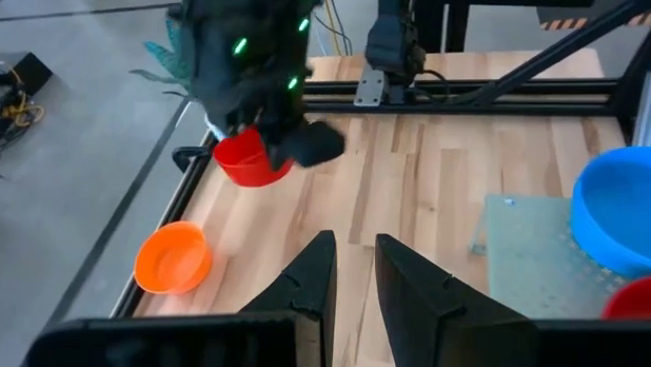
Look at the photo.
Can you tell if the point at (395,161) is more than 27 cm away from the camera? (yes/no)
yes

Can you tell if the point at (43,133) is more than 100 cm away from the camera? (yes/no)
yes

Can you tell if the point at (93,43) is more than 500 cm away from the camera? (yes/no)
no

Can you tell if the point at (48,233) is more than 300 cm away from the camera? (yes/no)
no

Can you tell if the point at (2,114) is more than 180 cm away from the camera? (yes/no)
yes

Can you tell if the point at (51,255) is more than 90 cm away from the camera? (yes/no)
yes

